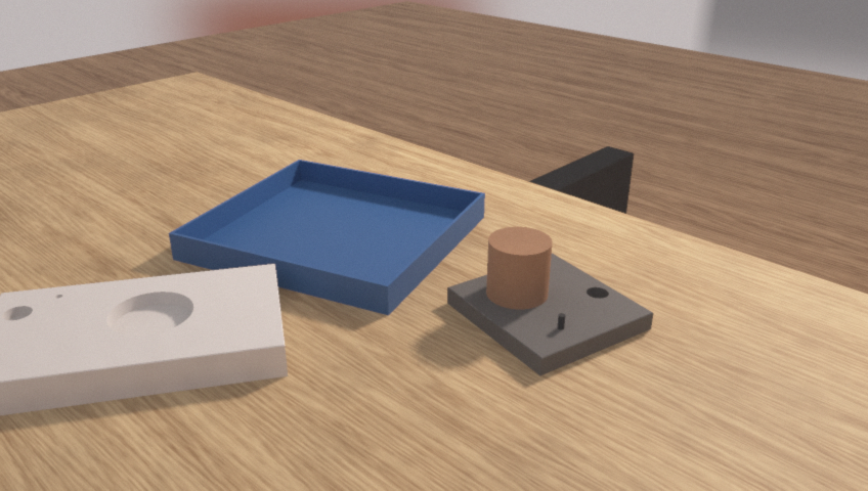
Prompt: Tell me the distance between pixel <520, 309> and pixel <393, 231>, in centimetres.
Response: 15

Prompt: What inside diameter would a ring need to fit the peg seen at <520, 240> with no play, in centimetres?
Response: 4

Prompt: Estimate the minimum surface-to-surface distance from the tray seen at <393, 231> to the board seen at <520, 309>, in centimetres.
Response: 3

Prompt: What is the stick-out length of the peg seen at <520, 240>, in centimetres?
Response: 4

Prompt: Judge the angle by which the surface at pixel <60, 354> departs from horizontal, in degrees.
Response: 0

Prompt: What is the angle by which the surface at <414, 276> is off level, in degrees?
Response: 90

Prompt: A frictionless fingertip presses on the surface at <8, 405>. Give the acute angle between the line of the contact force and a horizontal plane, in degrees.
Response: 0

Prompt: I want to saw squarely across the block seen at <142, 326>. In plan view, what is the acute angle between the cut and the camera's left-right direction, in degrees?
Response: 76

